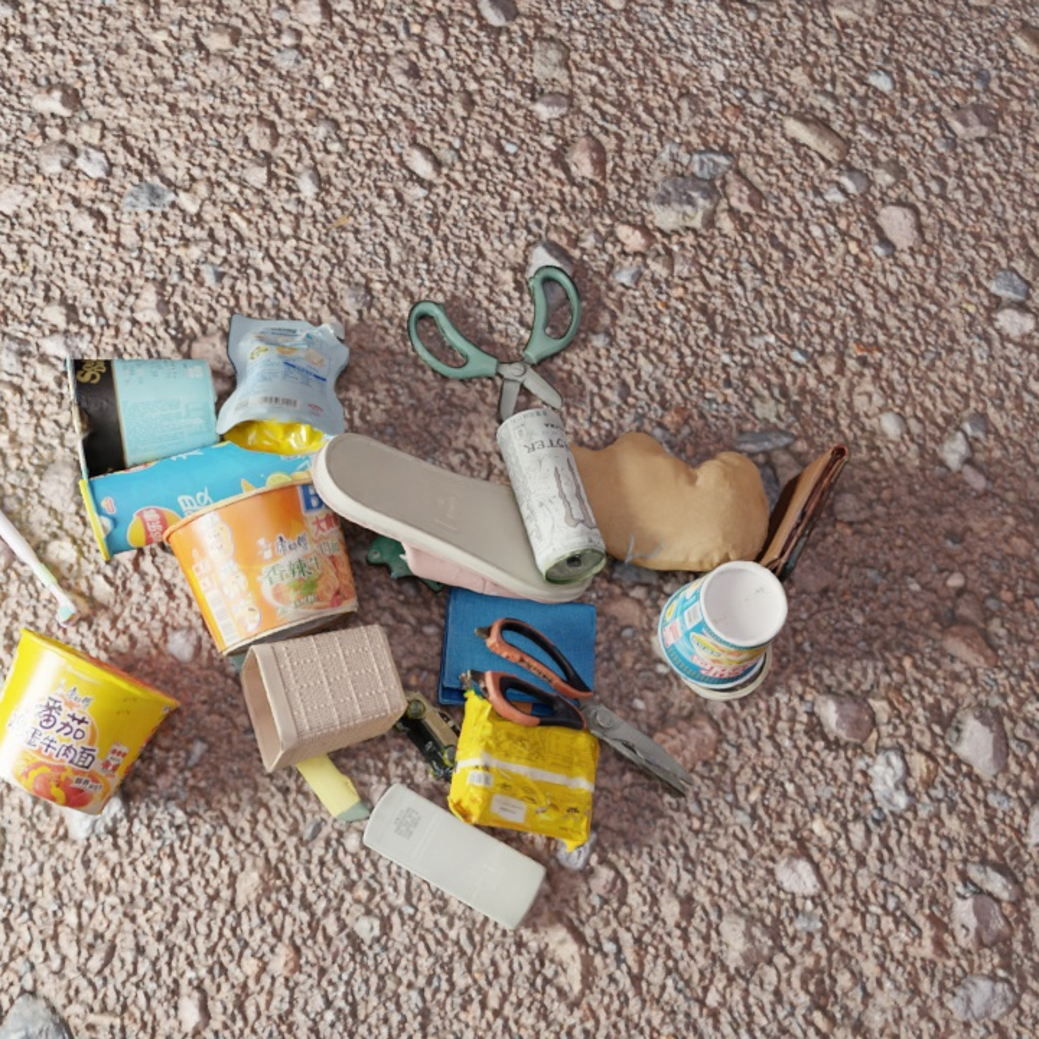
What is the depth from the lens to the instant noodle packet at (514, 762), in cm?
108.4
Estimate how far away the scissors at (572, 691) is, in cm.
109.0
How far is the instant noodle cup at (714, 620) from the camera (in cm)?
110.1
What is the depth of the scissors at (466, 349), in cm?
124.0
